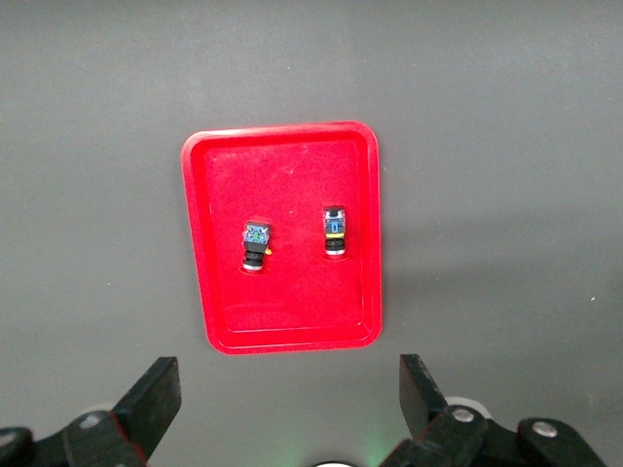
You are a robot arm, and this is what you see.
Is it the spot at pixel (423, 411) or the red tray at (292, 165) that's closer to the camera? the spot at pixel (423, 411)
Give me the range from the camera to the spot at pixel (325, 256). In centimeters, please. 56 centimeters
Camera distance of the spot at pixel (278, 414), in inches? 25 inches
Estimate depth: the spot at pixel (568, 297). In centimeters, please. 59 centimeters
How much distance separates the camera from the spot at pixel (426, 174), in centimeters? 54 centimeters
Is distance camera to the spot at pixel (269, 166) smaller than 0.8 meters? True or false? true
